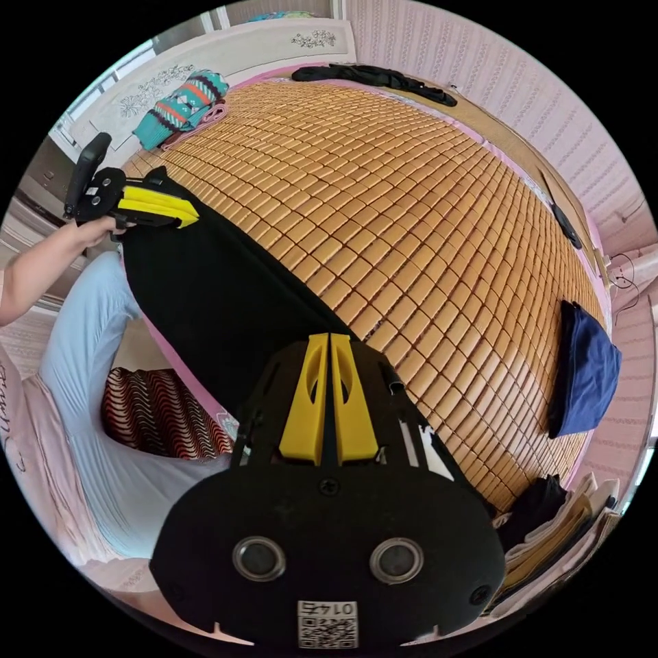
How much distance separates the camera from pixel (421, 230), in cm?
24.6 centimeters
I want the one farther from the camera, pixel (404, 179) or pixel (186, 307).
pixel (404, 179)
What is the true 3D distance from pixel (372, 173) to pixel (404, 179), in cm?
6.0 centimeters
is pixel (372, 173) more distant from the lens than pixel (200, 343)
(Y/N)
Y
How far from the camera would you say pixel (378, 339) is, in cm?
22.5 centimeters
